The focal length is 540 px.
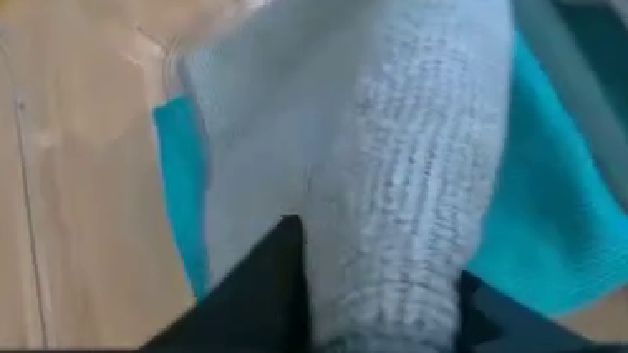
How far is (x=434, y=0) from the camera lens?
3.84 inches

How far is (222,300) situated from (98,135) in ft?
0.758

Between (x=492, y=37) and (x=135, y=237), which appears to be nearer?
(x=492, y=37)

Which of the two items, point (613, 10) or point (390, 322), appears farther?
point (613, 10)

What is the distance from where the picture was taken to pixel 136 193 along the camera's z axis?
25.7 centimetres

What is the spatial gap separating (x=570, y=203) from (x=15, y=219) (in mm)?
265

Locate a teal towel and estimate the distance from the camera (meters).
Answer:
[577, 211], 0.165 meters

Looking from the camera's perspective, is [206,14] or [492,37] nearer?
[492,37]

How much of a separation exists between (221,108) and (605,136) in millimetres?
133

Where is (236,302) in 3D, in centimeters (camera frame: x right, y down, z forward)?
(-1.0, 1.6, 7.0)

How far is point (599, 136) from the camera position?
188mm

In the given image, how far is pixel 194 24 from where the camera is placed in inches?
10.53

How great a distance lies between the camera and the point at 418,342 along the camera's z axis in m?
0.068

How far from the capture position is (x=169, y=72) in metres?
0.266

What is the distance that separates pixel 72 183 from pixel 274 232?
213 millimetres

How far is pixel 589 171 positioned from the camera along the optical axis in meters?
0.168

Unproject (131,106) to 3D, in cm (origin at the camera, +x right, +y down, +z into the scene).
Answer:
(-9.4, -3.6, 27.1)

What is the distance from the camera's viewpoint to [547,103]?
0.570 feet

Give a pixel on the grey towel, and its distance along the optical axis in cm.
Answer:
(401, 259), 7.3 cm
